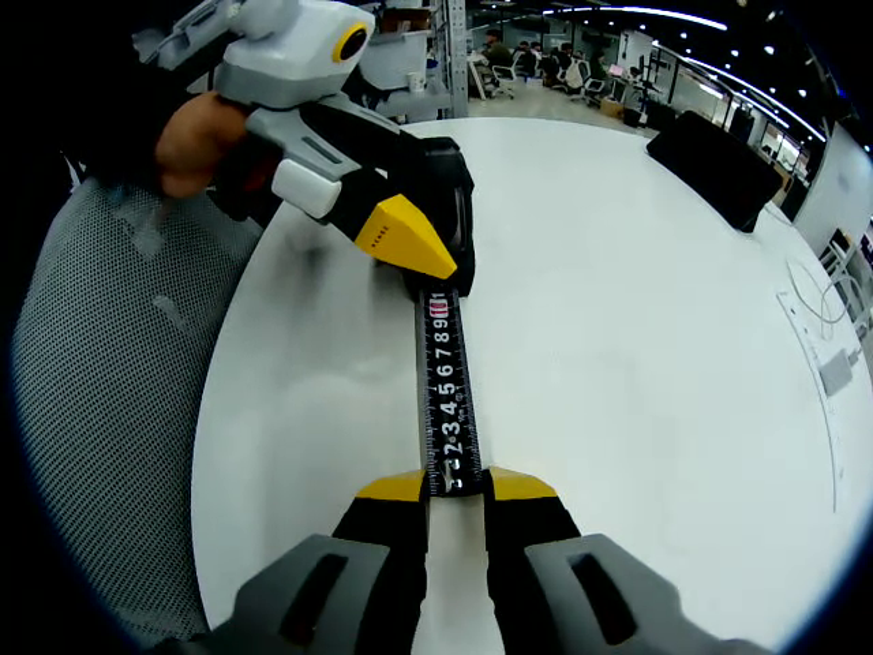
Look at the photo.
[request] What width must the gripper clear to close on the tape measure, in m?
[reply] 0.024
[request] How far is the tape measure from where the picture was taken, in m?
[reply] 0.115
